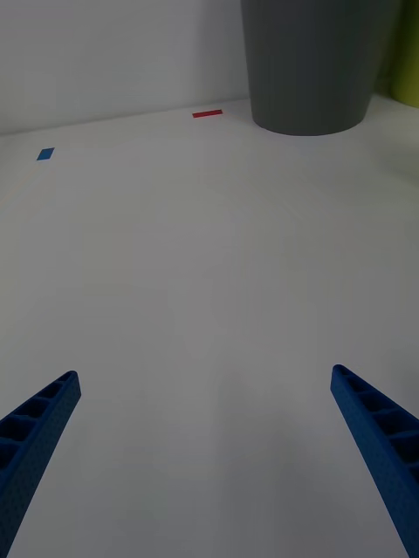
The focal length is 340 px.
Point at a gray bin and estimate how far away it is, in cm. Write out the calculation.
Position in the image: (298, 66)
Endpoints: (248, 67), (379, 67)
Apparent size = 379 - 248 = 131 px
Real size ~ 15.6 cm
Depth = focal length * real size / apparent size = 340 * 15.6 / 131 = 40.5 cm
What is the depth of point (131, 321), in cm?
25.1
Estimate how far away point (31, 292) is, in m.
0.284
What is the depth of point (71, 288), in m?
0.282
